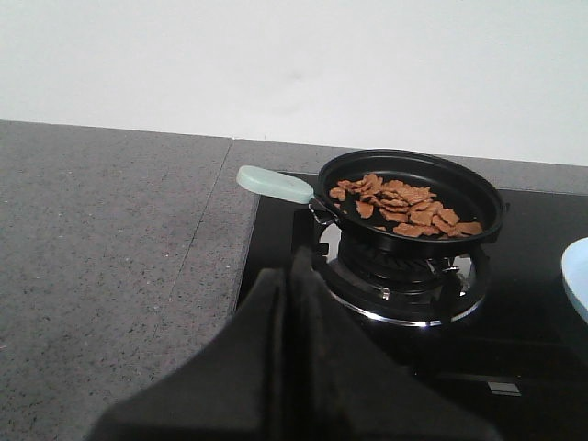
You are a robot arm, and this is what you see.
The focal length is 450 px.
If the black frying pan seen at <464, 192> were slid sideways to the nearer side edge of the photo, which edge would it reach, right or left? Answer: right
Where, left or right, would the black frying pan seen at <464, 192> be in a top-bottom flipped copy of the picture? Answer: right
